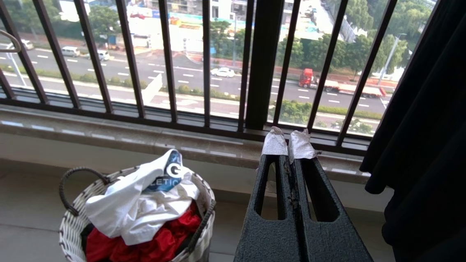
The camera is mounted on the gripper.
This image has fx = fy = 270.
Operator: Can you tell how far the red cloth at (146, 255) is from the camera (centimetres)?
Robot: ~60.3 cm
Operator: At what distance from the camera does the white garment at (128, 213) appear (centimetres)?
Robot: ~60.5 cm
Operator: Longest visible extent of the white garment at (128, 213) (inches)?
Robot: ~10.6 in
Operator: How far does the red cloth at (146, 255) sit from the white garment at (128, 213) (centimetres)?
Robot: ~10.4 cm
